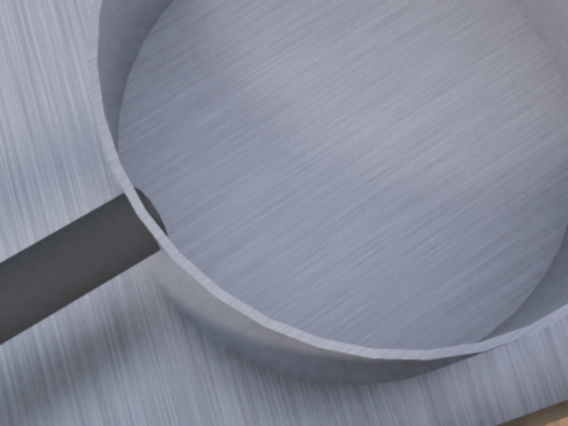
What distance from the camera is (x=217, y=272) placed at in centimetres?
51.9

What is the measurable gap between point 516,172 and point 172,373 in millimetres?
161

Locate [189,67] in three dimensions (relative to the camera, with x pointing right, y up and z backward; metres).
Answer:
(-0.038, 0.059, -0.536)

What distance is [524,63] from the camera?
1.804 ft

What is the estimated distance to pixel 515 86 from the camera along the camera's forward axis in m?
0.547

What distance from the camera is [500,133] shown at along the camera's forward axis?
542 millimetres

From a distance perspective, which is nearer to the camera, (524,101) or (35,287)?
(35,287)

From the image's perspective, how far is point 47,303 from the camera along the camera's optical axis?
39.7cm

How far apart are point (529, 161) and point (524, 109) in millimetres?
22

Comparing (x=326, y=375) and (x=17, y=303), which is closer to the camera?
(x=17, y=303)

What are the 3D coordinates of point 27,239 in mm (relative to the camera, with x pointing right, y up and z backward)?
(-101, -10, -519)

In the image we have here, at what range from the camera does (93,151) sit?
52.9cm

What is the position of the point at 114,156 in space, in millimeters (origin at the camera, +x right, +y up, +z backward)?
(-53, 18, -411)

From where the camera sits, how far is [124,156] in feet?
1.724

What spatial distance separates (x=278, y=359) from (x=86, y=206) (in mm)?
106

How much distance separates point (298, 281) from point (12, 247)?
113 mm

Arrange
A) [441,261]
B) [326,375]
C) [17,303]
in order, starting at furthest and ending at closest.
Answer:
[441,261] > [326,375] > [17,303]

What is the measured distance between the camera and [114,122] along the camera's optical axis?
50.5cm

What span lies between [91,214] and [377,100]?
0.558 ft

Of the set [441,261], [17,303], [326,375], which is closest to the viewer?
[17,303]

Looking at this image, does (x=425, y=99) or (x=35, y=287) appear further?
(x=425, y=99)

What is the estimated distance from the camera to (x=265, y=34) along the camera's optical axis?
542 millimetres

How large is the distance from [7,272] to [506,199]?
0.738ft
